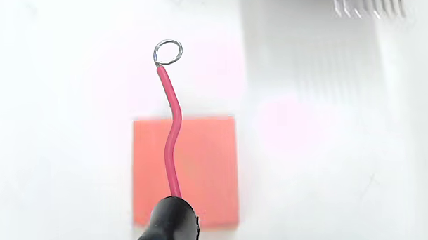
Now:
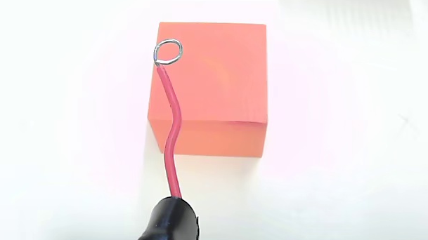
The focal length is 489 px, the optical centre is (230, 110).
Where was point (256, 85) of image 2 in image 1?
[230, 182]
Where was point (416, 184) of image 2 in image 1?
[381, 238]
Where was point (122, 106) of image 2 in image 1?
[107, 178]
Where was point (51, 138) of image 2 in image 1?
[47, 211]
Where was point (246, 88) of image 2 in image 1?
[220, 186]
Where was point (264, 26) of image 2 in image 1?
[233, 119]
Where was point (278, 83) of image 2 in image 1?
[251, 149]
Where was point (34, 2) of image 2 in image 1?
[8, 65]
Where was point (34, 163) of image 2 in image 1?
[35, 236]
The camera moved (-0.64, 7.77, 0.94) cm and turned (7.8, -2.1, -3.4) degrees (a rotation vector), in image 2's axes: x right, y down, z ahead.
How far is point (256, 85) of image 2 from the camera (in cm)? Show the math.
Match in image 1: (230, 182)
Lens distortion: small
With the camera's turn undone = (230, 182) rotated by (-7.8, 2.1, 3.4) degrees = (242, 252)
Parallax in y = 252 - 85 = 167 px
Pixels from centre = 252 - 110 = 142 px
Depth = (focal length * move down - pixels from centre * move ahead) / parallax = (489 * 7.77 - 142 * 0.94) / 167 = (3799.53 - 133.48) / 167 = 3666.05 / 167 = 22.0 cm
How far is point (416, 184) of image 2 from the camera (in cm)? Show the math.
Match in image 1: (381, 238)
Lens distortion: too large to triangulate
Estimated depth: about 24.3 cm
